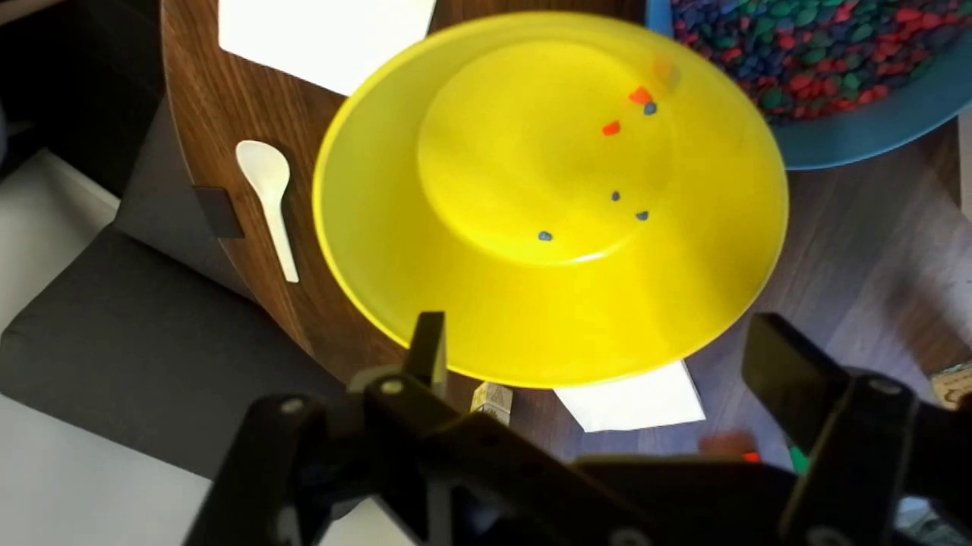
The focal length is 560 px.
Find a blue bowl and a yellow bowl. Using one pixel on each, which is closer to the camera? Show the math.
Blue bowl: pixel (841, 139), depth ≈ 30.5 cm
Yellow bowl: pixel (474, 169), depth ≈ 26.6 cm
Comparison: 26.6 < 30.5
Answer: yellow bowl
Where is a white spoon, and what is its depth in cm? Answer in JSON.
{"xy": [264, 165], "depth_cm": 40.9}
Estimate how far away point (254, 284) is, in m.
0.510
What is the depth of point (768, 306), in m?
0.472
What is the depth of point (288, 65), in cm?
36.1
